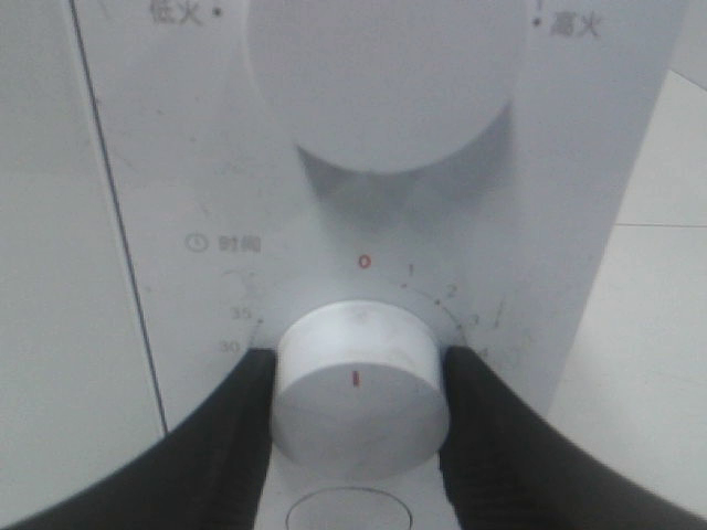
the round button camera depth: 15.5 centimetres
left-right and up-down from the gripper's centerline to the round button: left: 0.1 centimetres and down: 5.4 centimetres
